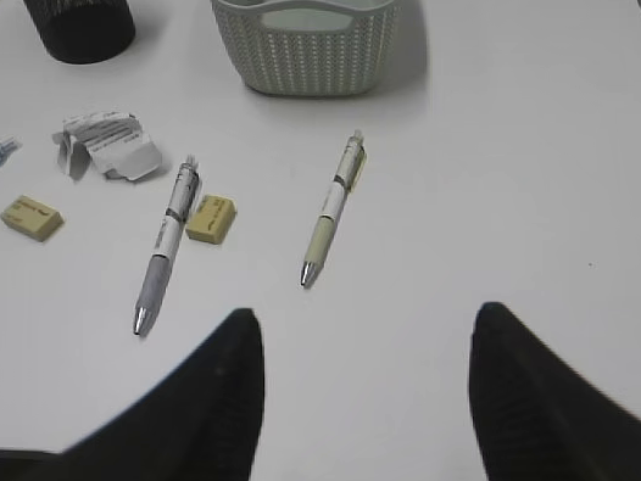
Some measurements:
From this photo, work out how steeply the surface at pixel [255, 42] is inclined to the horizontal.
approximately 85 degrees
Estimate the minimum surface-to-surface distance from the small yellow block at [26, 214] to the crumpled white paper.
approximately 0.03 m
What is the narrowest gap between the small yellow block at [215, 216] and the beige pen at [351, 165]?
approximately 0.06 m
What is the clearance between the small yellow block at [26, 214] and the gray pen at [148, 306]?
approximately 0.07 m
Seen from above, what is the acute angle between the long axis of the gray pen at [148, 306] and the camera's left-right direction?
approximately 85 degrees
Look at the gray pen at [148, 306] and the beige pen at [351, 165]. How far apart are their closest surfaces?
approximately 0.08 m
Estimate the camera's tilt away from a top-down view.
approximately 36 degrees
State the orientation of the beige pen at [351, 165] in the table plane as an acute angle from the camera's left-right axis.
approximately 73 degrees
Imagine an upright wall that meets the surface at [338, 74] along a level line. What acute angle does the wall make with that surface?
approximately 7 degrees
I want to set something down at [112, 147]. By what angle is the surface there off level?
approximately 34 degrees
